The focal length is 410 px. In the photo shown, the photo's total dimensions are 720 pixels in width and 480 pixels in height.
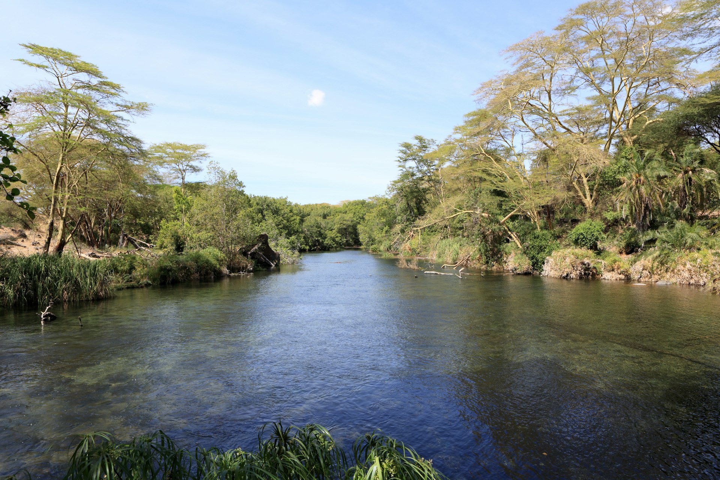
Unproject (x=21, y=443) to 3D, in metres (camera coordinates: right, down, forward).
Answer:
(-4.87, 2.93, 5.91)

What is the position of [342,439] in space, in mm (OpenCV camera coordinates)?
(-252, 2887, 5938)

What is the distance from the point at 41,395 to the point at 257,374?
389 centimetres

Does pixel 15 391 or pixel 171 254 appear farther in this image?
pixel 171 254

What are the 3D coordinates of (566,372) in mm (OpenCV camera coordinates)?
(4351, 2794, 8656)

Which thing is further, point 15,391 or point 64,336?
point 64,336

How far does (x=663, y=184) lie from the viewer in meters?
22.3

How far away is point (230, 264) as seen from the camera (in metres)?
30.9

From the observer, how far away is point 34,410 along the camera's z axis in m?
6.98

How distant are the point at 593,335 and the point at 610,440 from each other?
6.21m

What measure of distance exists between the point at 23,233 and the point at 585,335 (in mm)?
34657

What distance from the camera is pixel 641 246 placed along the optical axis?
22438 millimetres

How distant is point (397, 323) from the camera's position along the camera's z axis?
13656 millimetres

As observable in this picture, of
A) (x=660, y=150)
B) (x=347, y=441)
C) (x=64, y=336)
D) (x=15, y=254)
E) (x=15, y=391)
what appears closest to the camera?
(x=347, y=441)

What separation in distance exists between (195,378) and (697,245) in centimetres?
2209

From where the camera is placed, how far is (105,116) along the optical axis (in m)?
20.6

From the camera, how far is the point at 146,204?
35719mm

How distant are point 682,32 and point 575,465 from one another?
85.5ft

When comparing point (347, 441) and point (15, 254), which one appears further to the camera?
point (15, 254)

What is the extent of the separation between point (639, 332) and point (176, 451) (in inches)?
483

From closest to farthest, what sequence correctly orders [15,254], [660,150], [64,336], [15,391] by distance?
[15,391]
[64,336]
[15,254]
[660,150]

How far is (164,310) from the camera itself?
1586cm

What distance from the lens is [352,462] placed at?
17.0 feet
